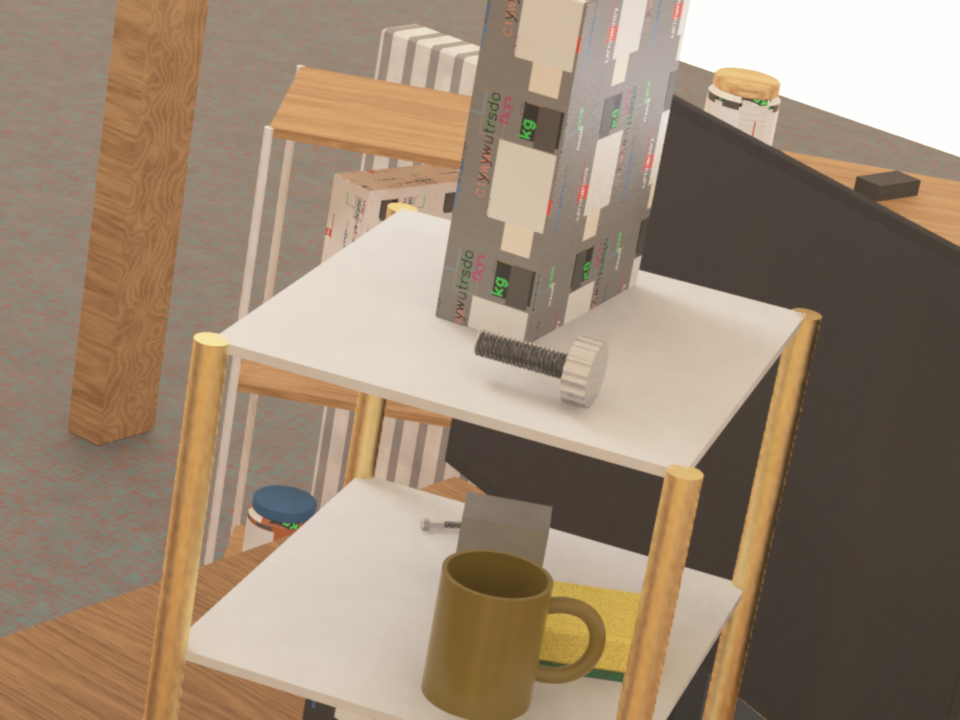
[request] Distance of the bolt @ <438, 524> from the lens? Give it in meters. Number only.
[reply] 1.77
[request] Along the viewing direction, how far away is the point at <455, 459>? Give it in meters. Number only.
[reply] 2.20
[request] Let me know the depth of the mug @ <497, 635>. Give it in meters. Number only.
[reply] 1.52
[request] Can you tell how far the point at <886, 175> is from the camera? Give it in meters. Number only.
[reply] 2.93
